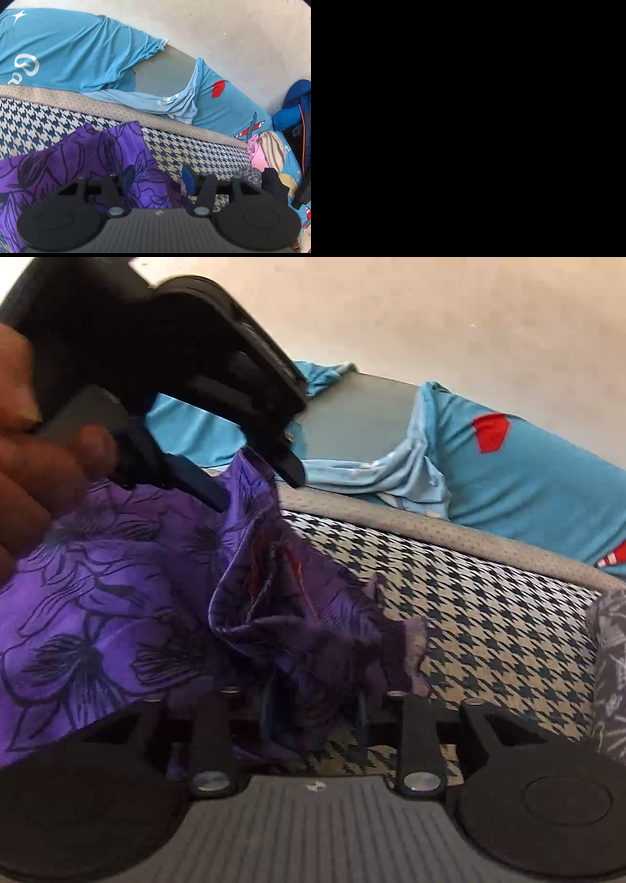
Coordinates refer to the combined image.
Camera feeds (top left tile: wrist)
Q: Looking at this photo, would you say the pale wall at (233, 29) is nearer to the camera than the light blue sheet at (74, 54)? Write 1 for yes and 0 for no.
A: 0
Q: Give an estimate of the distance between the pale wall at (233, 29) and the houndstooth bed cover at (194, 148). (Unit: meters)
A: 0.373 meters.
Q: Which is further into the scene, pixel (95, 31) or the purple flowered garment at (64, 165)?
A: Pixel (95, 31).
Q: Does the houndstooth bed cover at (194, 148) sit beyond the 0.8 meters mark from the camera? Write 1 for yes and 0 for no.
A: 0
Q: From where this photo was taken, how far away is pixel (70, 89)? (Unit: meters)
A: 0.244 meters.
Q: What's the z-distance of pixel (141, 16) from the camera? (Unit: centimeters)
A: 25.6 centimeters.
